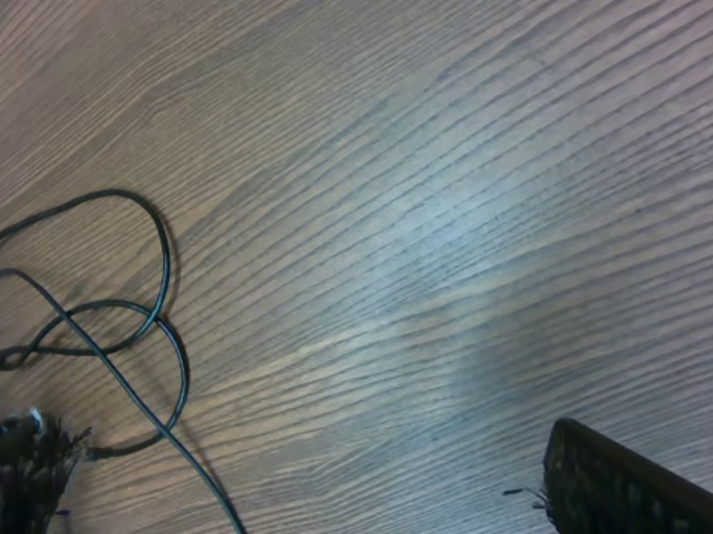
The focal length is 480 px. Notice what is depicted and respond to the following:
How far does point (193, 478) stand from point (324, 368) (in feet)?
0.430

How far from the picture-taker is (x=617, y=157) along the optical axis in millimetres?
272

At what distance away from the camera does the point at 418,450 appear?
0.298m

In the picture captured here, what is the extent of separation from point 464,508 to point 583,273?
0.501 ft

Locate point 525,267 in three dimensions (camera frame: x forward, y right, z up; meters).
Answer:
(0.283, 0.095, 0.000)

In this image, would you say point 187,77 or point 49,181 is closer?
point 187,77

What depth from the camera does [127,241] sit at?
351mm

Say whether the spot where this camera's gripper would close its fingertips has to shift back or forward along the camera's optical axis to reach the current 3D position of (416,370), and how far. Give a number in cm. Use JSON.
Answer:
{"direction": "forward", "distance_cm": 20.4}

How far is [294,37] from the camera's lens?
318 mm

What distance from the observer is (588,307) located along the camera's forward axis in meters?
0.275

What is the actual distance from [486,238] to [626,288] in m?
0.077

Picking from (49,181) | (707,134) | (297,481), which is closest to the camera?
(707,134)

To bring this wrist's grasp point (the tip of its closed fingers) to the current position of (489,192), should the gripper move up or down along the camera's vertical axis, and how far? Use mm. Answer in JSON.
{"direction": "up", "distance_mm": 78}

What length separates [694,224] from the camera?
10.37 inches

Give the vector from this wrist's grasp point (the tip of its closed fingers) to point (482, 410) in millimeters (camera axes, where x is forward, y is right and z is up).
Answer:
(194, 81, -49)

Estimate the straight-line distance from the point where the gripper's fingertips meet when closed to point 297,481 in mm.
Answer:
249

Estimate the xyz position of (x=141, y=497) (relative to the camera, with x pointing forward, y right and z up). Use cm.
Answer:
(34.7, -16.1, -17.4)

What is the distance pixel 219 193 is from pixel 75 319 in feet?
0.532

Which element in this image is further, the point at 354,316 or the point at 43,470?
the point at 354,316

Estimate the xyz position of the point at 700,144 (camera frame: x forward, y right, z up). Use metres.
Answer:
(0.263, 0.176, 0.063)

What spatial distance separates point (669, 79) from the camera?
26.6 centimetres

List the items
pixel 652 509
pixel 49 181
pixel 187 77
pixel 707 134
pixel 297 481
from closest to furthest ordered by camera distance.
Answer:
pixel 652 509
pixel 707 134
pixel 297 481
pixel 187 77
pixel 49 181

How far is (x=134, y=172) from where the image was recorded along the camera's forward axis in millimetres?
350

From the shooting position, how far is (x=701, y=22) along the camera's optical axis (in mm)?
263

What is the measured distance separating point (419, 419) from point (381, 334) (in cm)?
5.6

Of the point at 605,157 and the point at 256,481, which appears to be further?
the point at 256,481

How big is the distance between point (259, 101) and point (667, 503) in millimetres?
314
